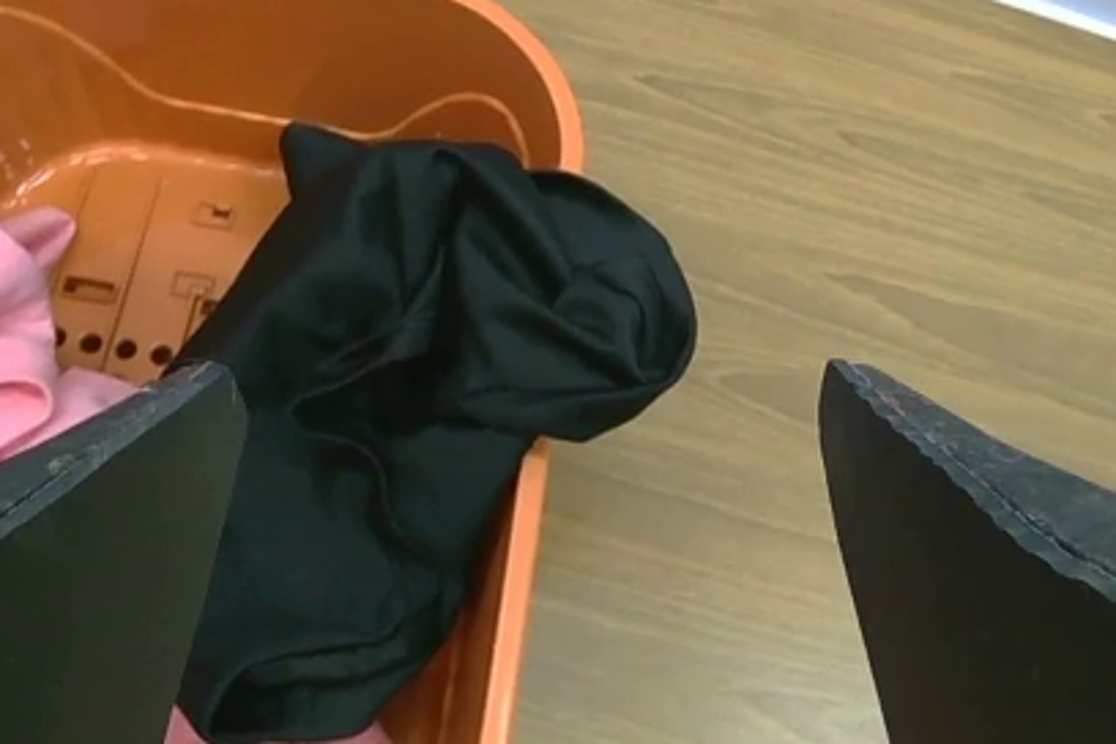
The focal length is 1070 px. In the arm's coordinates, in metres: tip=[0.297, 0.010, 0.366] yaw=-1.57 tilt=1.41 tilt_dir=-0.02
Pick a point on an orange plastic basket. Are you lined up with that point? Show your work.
Orange plastic basket: pixel (105, 67)
Spot straight below the gripper: (442, 683)
Gap right in the image ≈ -0.163 m
Gap up in the image ≈ 0.248 m
Image right, in the arm's axes = (cos(yaw), sin(yaw)) = (cos(-1.57), sin(-1.57)) = (0.001, -1.000)
Image up, in the arm's axes = (-sin(yaw), cos(yaw)) = (1.000, 0.001)
Move = gap right × image right + gap up × image up = -0.163 × (0.001, -1.000) + 0.248 × (1.000, 0.001) = (0.248, 0.163) m
Target = tip + move = (0.297, 0.010) + (0.248, 0.163) = (0.545, 0.173) m
Distance to move = √(0.248² + 0.163²) = 0.297 m
Lined up (within 0.02 m)? 0.297 ≥ 0.02, so no
